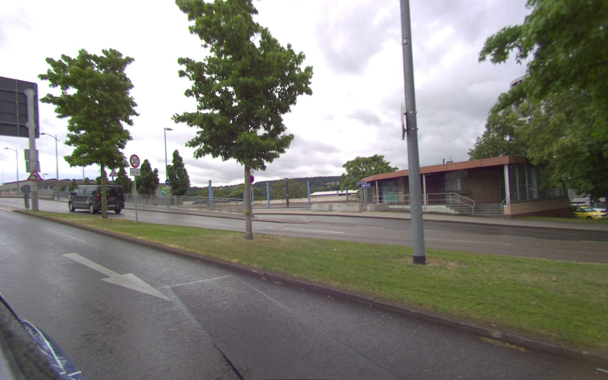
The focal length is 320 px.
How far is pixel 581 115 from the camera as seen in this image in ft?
59.6

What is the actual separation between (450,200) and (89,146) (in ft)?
86.4

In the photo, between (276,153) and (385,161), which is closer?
(276,153)

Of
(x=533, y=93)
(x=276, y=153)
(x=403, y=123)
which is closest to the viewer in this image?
(x=533, y=93)

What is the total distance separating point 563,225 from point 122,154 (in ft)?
73.2

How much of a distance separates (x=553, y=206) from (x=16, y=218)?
33263 millimetres

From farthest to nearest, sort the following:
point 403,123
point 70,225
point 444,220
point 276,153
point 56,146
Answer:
point 56,146 > point 444,220 > point 70,225 > point 276,153 > point 403,123

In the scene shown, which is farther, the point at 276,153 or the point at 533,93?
the point at 276,153

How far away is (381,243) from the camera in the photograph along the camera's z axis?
34.9ft

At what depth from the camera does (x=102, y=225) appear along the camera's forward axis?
494 inches

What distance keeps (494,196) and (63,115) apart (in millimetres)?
28106

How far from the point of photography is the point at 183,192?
2785 cm

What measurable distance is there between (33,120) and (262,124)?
68.2 feet

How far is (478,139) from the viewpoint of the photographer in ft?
109

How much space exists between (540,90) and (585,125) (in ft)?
52.1

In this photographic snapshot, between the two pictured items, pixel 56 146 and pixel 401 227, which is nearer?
pixel 401 227

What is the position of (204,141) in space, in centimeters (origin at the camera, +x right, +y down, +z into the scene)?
(-248, -120, 824)

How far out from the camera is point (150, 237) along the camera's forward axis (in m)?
9.14

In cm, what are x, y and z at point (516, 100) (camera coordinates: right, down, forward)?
(399, -159, 581)

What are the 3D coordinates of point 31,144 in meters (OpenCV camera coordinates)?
(-17.72, -2.85, 20.88)

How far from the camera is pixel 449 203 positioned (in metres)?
27.4

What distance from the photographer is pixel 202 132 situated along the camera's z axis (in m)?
9.43

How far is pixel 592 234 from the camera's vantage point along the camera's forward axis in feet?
46.1
